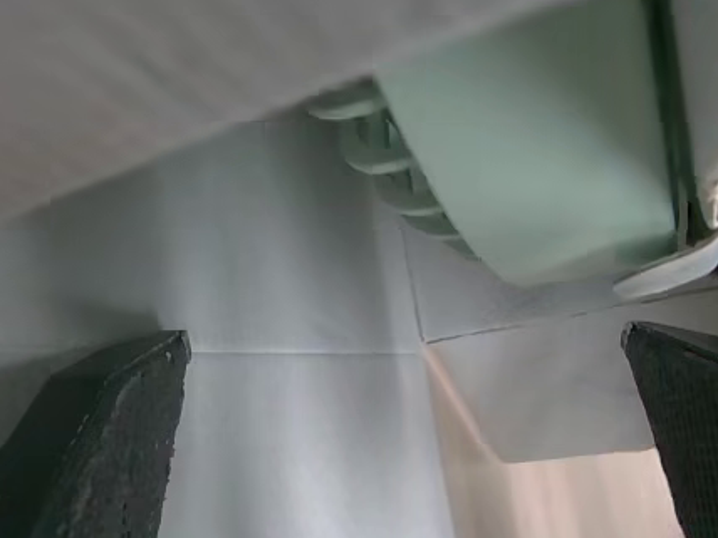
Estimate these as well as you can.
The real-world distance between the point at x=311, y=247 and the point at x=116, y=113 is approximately 91 millimeters.
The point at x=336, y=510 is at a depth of 132 millimeters.
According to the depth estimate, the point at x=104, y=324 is 95 millimeters from the camera.
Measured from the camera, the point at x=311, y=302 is 141 millimeters away.
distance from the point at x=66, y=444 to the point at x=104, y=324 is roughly 33 millimeters
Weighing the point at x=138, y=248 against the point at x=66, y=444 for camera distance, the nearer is the point at x=66, y=444.
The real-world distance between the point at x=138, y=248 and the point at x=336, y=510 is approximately 66 millimeters.
